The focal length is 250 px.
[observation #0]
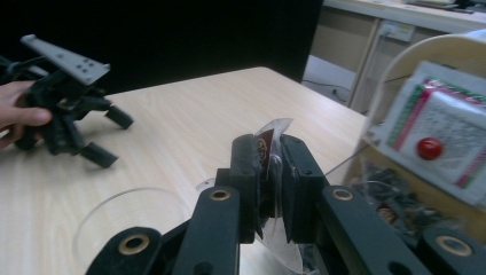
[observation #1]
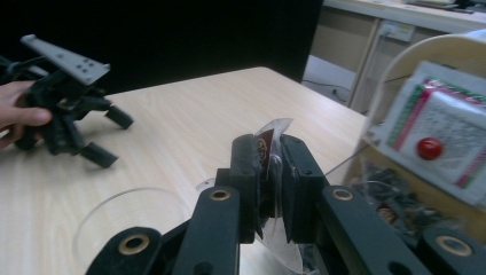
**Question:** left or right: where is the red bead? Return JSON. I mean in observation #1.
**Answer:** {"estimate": "right"}

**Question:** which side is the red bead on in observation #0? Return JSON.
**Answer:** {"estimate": "right"}

